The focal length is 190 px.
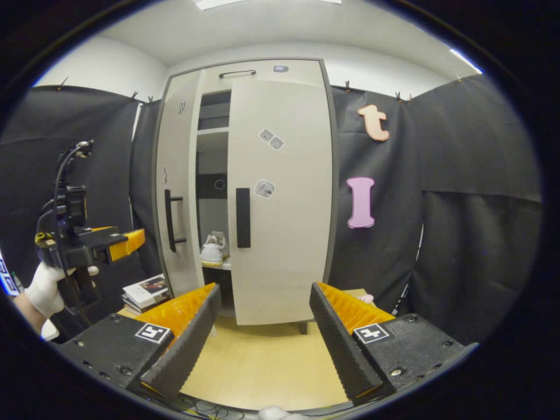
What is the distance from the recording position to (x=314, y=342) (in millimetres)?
478

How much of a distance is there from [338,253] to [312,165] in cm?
69.5

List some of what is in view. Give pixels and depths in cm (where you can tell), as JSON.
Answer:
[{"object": "cabinet", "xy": [261, 192], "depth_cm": 39.9}, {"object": "dark handle", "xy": [243, 217], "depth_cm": 38.3}, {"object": "desk", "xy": [266, 361]}, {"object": "pale shoe", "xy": [212, 252], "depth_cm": 43.7}]

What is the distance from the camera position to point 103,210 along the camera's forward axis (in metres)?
0.75

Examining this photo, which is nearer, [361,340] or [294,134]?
[361,340]

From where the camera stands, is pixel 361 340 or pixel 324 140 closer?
pixel 361 340

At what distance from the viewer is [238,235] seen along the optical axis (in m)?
0.39

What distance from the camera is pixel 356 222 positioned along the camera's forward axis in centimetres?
92.8

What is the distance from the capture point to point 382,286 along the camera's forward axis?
95.9 centimetres

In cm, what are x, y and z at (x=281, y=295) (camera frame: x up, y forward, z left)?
(-25.3, 44.4, -0.8)

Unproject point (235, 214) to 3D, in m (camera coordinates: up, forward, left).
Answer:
(-0.010, 0.388, 0.094)

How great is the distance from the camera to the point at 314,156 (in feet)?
1.35

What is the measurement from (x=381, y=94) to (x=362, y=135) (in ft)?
1.42

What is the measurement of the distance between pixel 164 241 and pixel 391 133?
1235 millimetres

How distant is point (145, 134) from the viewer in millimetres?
948

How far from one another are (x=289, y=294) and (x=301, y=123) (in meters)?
0.48

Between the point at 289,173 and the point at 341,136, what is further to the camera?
the point at 341,136

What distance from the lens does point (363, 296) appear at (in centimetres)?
75.1
